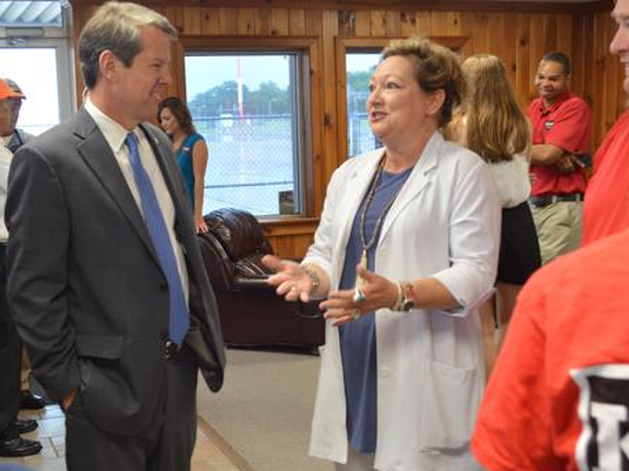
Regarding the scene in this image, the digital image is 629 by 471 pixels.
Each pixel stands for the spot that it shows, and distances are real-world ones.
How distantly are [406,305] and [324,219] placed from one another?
0.47 m

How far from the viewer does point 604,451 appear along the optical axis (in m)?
0.81

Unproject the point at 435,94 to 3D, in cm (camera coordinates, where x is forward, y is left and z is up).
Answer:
(215, -30, 35)

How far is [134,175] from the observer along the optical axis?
6.68 ft

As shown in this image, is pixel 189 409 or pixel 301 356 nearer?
pixel 189 409

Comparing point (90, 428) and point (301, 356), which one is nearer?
point (90, 428)

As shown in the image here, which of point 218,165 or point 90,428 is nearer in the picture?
point 90,428

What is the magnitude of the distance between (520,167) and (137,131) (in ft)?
6.98

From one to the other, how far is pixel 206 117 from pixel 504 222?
3.89 m

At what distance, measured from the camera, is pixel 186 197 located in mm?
2233

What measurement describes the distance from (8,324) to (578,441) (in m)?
3.38

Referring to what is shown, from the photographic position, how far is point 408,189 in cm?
206

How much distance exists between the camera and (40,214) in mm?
1866

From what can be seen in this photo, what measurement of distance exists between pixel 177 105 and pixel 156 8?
1.24 meters

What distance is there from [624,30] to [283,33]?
571 cm

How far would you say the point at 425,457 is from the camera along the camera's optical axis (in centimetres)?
197

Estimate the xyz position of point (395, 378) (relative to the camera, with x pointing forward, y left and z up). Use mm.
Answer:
(2009, -189, -336)

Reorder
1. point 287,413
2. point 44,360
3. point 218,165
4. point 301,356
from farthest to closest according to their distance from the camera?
1. point 218,165
2. point 301,356
3. point 287,413
4. point 44,360

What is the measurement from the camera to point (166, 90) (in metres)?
2.14

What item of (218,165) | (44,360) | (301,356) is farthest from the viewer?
(218,165)

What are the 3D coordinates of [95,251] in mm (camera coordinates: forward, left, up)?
(1901, 494, -36)

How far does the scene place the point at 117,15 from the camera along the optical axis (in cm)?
206

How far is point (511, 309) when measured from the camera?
13.1 ft
